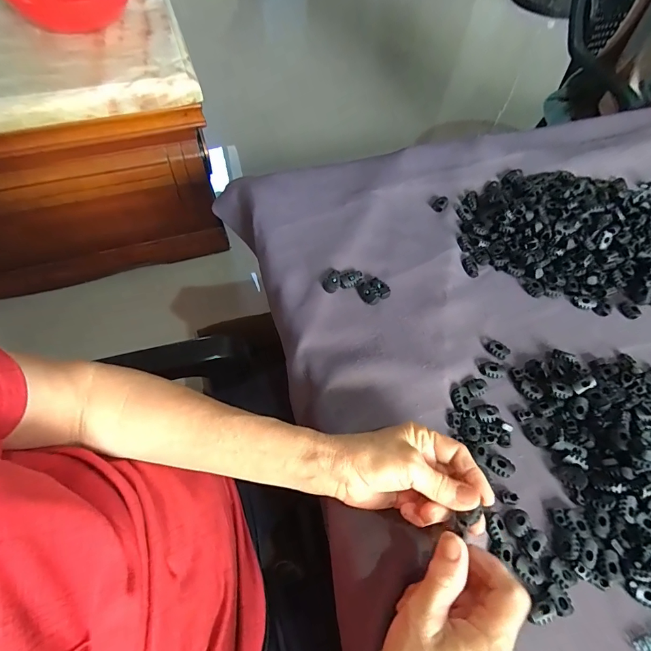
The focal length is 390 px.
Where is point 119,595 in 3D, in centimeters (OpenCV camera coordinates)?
(-12.5, 16.4, 23.9)

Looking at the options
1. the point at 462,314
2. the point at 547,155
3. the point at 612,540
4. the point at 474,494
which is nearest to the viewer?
the point at 474,494

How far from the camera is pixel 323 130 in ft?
5.575

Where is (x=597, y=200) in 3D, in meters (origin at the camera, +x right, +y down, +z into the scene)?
(0.359, -0.164, 0.518)

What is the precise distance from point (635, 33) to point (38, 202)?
127.7 centimetres

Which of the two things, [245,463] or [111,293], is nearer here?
[245,463]

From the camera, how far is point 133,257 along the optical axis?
1088 mm

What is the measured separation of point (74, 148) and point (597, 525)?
0.994m

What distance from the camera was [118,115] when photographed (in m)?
0.746

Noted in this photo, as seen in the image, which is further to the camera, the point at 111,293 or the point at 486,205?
the point at 111,293

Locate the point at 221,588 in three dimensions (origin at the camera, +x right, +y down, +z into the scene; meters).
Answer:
(-0.079, 0.200, 0.298)

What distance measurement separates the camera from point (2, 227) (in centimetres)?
88.5

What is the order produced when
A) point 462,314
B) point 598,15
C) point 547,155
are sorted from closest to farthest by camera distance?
point 462,314, point 547,155, point 598,15

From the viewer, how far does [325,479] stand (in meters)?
0.294

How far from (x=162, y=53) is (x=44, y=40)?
0.852ft

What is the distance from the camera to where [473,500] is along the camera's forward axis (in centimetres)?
27.9

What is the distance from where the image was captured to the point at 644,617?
30.0cm

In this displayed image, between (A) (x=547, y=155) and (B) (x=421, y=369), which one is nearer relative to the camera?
(B) (x=421, y=369)

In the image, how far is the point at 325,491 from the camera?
0.300m

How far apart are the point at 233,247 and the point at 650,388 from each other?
3.303ft

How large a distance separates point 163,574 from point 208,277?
0.991m

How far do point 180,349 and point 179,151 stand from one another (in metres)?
0.628

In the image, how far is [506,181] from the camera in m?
0.553
